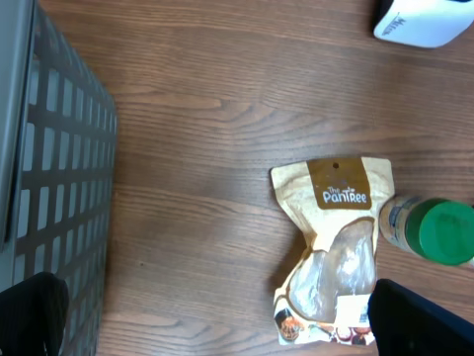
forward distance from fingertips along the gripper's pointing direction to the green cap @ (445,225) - 7.8 in
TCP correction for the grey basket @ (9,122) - 3.3 in to the left; 1.4 in up
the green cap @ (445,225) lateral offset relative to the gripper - 9.2 in to the right
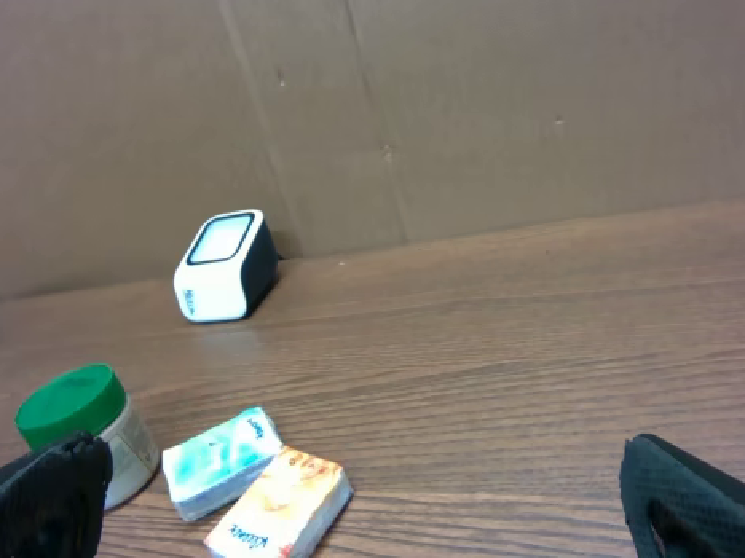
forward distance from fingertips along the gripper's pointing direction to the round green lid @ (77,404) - 7.9 in
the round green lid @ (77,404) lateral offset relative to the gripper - 7.9 in to the left
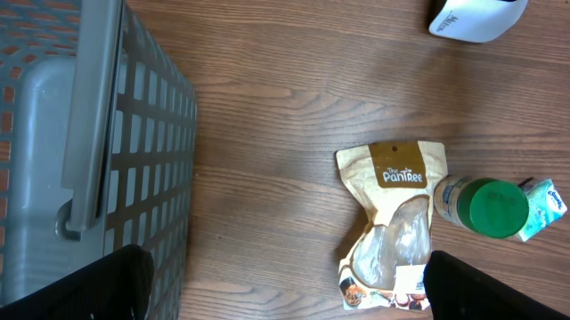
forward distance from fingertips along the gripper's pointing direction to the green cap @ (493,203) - 7.7 in
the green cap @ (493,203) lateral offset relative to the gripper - 9.1 in to the right
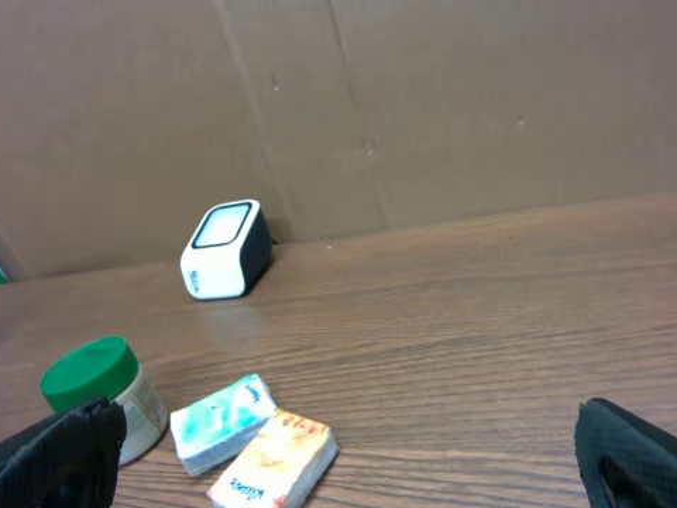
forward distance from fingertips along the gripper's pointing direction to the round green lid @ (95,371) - 7.9 in
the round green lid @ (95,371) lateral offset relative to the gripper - 7.9 in to the left
